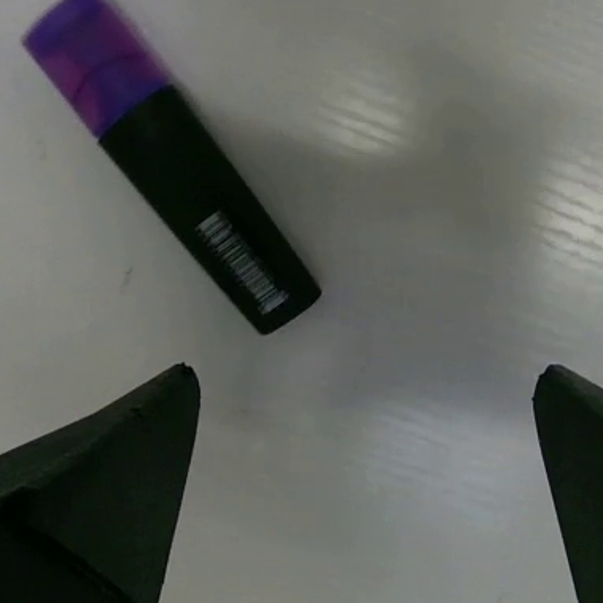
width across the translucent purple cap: 2.5 centimetres
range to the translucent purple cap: 16.5 centimetres
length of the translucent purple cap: 3.6 centimetres
